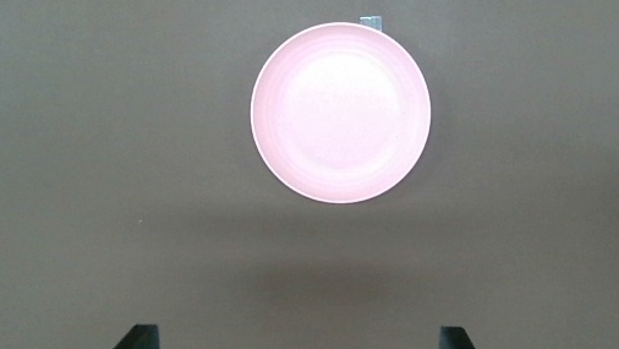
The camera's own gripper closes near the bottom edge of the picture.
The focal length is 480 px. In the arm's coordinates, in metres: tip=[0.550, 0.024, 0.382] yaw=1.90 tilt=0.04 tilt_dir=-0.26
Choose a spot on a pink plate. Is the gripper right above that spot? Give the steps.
Pink plate: pixel (339, 114)
Spot straight below the gripper: (328, 172)
Gap right in the picture ≈ 0.013 m
Gap up in the picture ≈ 0.065 m
Picture right, in the arm's axes = (cos(yaw), sin(yaw)) = (cos(1.90), sin(1.90)) = (-0.323, 0.946)
Picture up, in the arm's axes = (-sin(yaw), cos(yaw)) = (-0.946, -0.323)
Move = gap right × picture right + gap up × picture up = 0.013 × (-0.323, 0.946) + 0.065 × (-0.946, -0.323) = (-0.066, -0.009) m
Target = tip + move = (0.550, 0.024) + (-0.066, -0.009) = (0.484, 0.015) m
Length of the move = √((-0.066)² + (-0.009)²) = 0.067 m
Lined up (within 0.02 m)? 0.067 ≥ 0.02, so no
